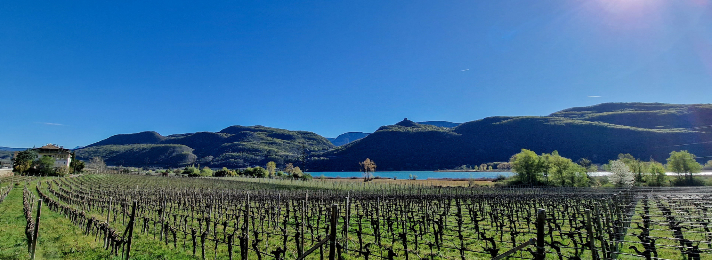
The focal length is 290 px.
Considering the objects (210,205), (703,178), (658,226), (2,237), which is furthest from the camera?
(703,178)

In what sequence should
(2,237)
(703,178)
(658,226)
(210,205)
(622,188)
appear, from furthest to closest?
1. (703,178)
2. (622,188)
3. (210,205)
4. (658,226)
5. (2,237)

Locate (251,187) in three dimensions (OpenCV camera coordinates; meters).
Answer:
(-16.78, 9.18, 46.84)

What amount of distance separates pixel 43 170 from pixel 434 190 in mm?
72129

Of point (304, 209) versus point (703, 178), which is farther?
point (703, 178)

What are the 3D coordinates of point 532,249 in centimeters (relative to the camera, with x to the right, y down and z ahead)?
(676, 455, 1120)

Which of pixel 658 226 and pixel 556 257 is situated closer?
pixel 556 257

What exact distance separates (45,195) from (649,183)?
7660 cm

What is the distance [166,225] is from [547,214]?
2006cm

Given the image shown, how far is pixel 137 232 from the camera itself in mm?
13039

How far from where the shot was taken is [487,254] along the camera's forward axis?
923cm

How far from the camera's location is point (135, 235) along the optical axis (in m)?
11.9

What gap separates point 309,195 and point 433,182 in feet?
131

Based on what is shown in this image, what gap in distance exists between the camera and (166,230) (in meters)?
10.1

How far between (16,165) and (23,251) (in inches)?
2801

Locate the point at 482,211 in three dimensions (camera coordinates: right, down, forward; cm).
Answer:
(760, 486, 1755)

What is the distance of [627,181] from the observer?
41750 mm

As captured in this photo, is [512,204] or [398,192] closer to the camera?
[512,204]

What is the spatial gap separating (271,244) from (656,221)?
11223mm

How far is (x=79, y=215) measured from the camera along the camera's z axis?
1228 cm

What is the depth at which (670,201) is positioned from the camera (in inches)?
736

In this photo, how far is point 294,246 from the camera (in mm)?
10570

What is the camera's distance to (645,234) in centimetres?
912
